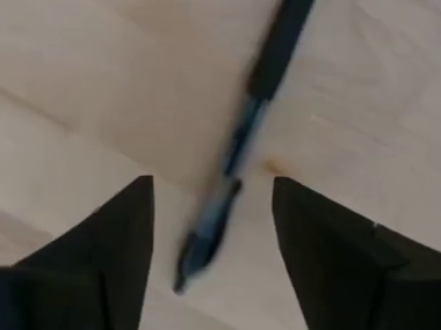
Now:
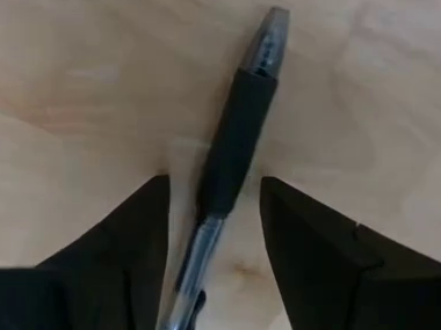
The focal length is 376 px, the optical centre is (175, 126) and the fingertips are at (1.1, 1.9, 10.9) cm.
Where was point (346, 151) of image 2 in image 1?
[359, 67]
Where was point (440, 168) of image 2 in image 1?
[432, 92]
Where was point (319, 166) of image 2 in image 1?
[339, 77]
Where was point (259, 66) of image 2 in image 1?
out of view
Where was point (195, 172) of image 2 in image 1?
[246, 68]
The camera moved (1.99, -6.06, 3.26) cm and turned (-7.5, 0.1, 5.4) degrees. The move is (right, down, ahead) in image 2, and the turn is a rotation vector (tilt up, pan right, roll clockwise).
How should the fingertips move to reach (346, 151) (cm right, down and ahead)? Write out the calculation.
In image 1: (359, 67)
Lens distortion: small
Without the rotation = (359, 67) rotated by (7.5, -0.1, -5.4) degrees = (355, -3)
Disparity in y = -3 − 151 = -154 px
Pixels from centre = -3 − 126 = -129 px
Depth = (focal length × move down − pixels from centre × move ahead) / disparity = (376 × (-6.06) − (-129) × 3.26) / (-154) = (-2278.56 − (-420.54)) / (-154) = -1858.02 / (-154) = 12.1 cm
Right of the camera = (x − centre x) × depth / focal length = (346 − 175) × 12.1 / 376 = 5.5 cm
Down from the camera = (y − centre y) × depth / focal length = (151 − 126) × 12.1 / 376 = 0.8 cm
From the fingertips = (right, down, depth) − fingertips = (5.5, 0.8, 12.1) − (1.1, 1.9, 10.9) = (4.4, -1.1, 1.2) cm
Between the fingers? maybe
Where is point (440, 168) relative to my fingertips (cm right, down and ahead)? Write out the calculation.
In image 1: (432, 92)
Lens distortion: small
Without the rotation = (432, 92) rotated by (7.5, -0.1, -5.4) degrees = (431, 17)
Disparity in y = 17 − 168 = -151 px
Pixels from centre = 17 − 126 = -109 px
Depth = (focal length × move down − pixels from centre × move ahead) / disparity = (376 × (-6.06) − (-109) × 3.26) / (-151) = (-2278.56 − (-355.34)) / (-151) = -1923.22 / (-151) = 12.7 cm
Right of the camera ≈ 9.1 cm
Down from the camera ≈ 1.4 cm
From the fingertips = (right, down, depth) − fingertips = (9.1, 1.4, 12.7) − (1.1, 1.9, 10.9) = (8.0, -0.5, 1.8) cm
Between the fingers? no
